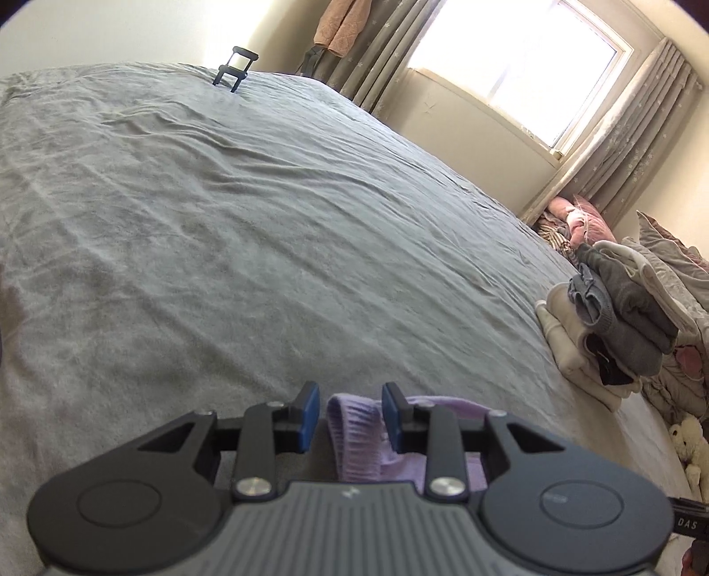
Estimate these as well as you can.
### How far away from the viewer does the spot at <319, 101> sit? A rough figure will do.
Approx. 100 cm

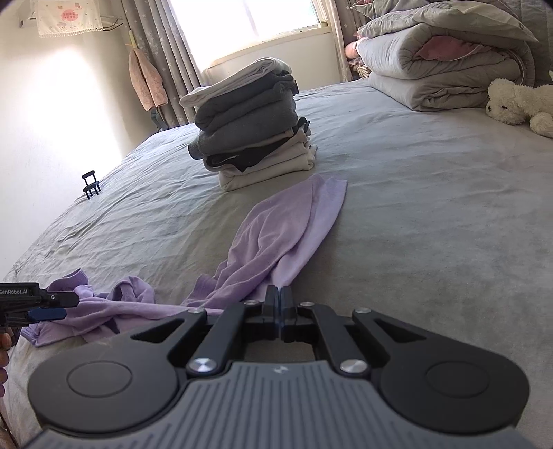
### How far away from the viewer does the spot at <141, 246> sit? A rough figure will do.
Approx. 39 cm

